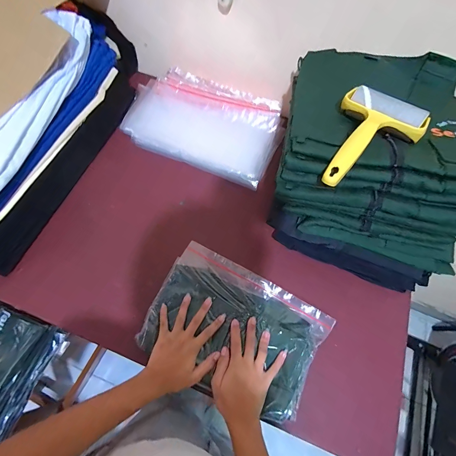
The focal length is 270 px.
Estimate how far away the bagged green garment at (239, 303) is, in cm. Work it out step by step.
Edge pixels: (158, 291), (307, 377)
Actual span: about 28.9 cm
Apparent span = sqrt((307 - 158)^2 + (377 - 291)^2) = 172 px
Distance = focal length * actual span / apparent span = 270 * 28.9 / 172 = 45.4 cm
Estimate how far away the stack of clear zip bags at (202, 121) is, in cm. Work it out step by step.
Edge pixels: (137, 94), (277, 148)
Actual span: about 36.1 cm
Apparent span = sqrt((277 - 137)^2 + (148 - 94)^2) = 150 px
Distance = focal length * actual span / apparent span = 270 * 36.1 / 150 = 65.0 cm
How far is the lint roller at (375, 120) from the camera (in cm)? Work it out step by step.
Edge pixels: (370, 87), (329, 186)
Actual span: about 14.4 cm
Apparent span = sqrt((370 - 329)^2 + (186 - 87)^2) = 107 px
Distance = focal length * actual span / apparent span = 270 * 14.4 / 107 = 36.3 cm
